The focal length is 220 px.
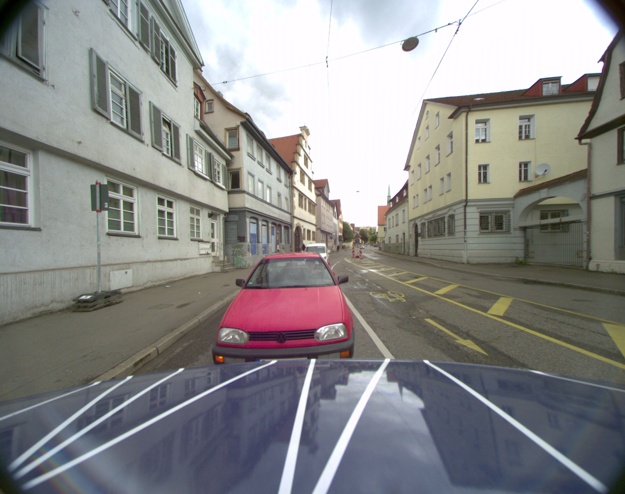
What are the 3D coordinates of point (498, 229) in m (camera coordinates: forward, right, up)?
(16.70, 14.05, 1.47)

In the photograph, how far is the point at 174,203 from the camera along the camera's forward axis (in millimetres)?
9125

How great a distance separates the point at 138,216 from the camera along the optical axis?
285 inches

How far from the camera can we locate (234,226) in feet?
47.2

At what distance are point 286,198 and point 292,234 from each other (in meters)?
3.85

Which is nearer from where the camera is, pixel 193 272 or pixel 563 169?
pixel 193 272

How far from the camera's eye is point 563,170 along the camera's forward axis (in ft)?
47.5

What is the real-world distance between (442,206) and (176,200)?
1913 centimetres

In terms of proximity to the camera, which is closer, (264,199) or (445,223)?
(264,199)

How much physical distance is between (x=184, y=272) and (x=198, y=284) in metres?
1.02

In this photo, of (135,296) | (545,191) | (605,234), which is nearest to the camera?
(135,296)

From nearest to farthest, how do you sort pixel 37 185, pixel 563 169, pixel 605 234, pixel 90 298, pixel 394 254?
pixel 37 185 < pixel 90 298 < pixel 605 234 < pixel 563 169 < pixel 394 254

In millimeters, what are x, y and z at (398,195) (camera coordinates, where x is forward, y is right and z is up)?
(34464, 13306, 8445)

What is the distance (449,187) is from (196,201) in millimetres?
18135

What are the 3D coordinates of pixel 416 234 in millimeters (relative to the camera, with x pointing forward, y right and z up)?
(25920, 12165, 1806)

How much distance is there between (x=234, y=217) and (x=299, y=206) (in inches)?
493

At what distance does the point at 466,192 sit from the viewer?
15.3 meters

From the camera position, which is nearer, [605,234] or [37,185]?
[37,185]

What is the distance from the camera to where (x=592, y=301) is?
629cm

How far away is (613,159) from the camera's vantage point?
9.68 meters

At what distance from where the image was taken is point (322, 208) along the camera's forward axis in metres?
38.1

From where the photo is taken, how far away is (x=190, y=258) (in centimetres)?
1003

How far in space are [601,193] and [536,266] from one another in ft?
17.0
